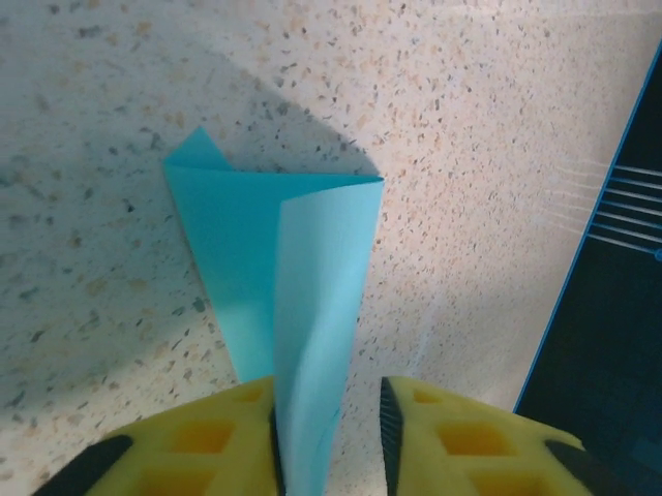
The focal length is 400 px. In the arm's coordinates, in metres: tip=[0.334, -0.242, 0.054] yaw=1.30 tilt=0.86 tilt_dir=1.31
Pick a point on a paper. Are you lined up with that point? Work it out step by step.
Paper: at (261, 257)
Going straight down, the gripper lands at: (229, 322)
Error right in the image: about 0.012 m
Error up in the image: about 0.018 m
Image right, in the arm's axes = (cos(yaw), sin(yaw)) = (cos(1.30), sin(1.30)) = (0.267, 0.964)
Image up, in the arm's axes = (-sin(yaw), cos(yaw)) = (-0.964, 0.267)
Move = error right * image right + error up * image up = 0.012 * (0.267, 0.964) + 0.018 * (-0.964, 0.267) = (-0.014, 0.016) m
Target = tip + move = (0.334, -0.242) + (-0.014, 0.016) = (0.320, -0.226) m
Length of the move = sqrt((-0.014)^2 + 0.016^2) = 0.021 m
Lined up (within 0.02 m)? 0.021 >= 0.02, so no
